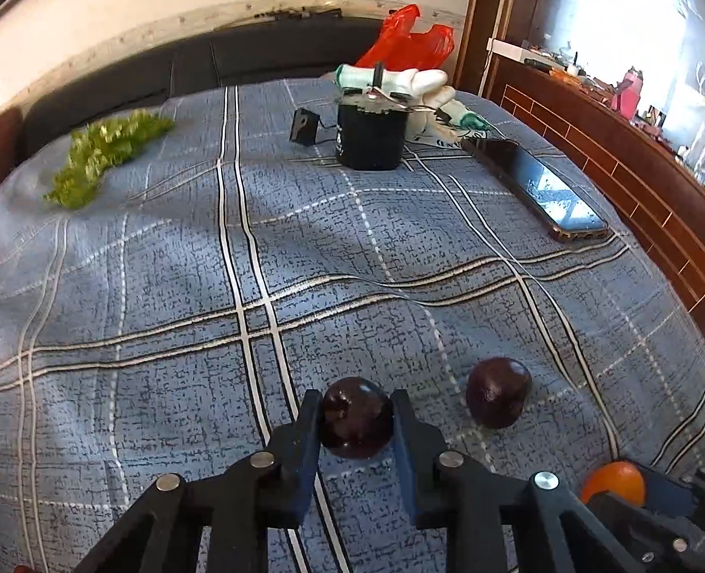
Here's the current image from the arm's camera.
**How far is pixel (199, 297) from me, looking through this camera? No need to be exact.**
Roughly 15 cm.

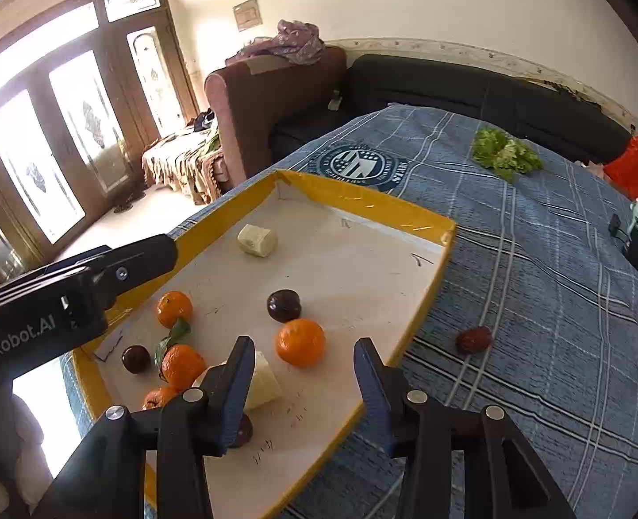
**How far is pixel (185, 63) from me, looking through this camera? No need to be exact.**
Roughly 226 cm.

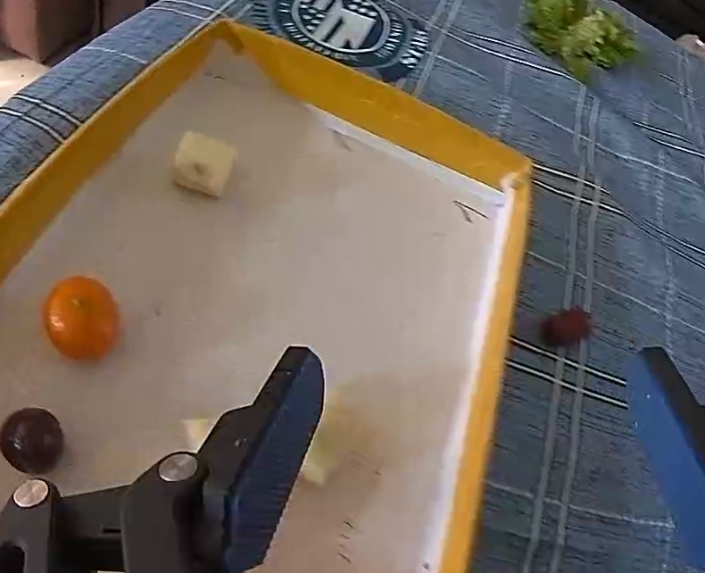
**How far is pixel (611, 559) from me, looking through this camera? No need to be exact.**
Roughly 23 cm.

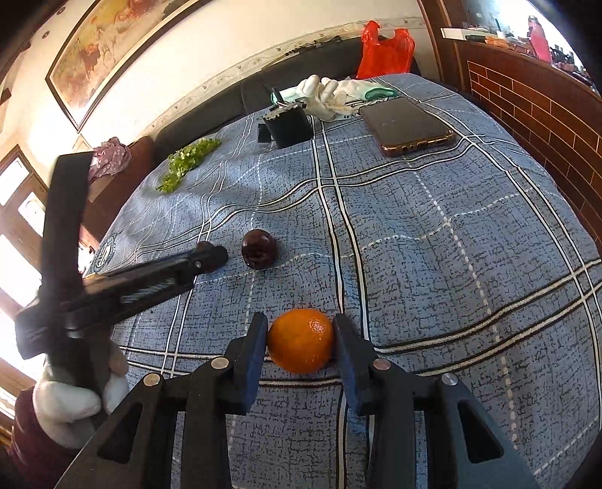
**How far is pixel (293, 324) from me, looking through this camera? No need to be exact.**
Roughly 11 cm.

